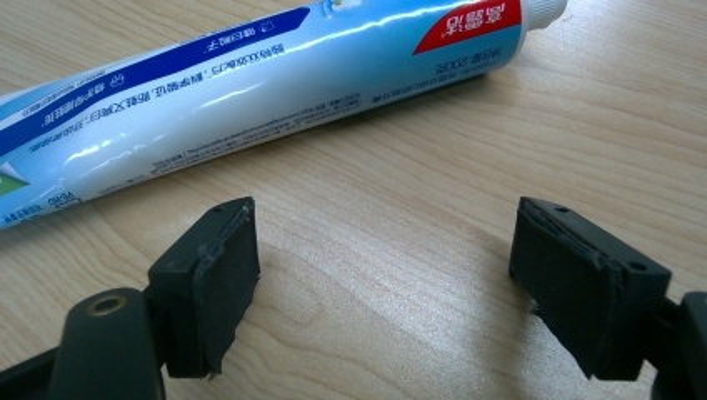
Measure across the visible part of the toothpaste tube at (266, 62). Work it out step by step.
True size ≈ 3.6 cm
Edge pixels: (253, 22), (289, 133)
Apparent size = √((289 − 253)² + (133 − 22)²) = 117 px
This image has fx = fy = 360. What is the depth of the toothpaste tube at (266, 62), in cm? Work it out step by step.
Distance from the camera = focal length × true size ÷ apparent size = 360 × 3.6 ÷ 117 = 11.1 cm
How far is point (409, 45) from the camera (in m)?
0.112
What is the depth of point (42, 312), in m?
0.101
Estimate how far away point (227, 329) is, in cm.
7.4
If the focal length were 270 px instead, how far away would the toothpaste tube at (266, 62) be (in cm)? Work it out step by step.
Distance from the camera = focal length × true size ÷ apparent size = 270 × 3.6 ÷ 117 = 8.3 cm
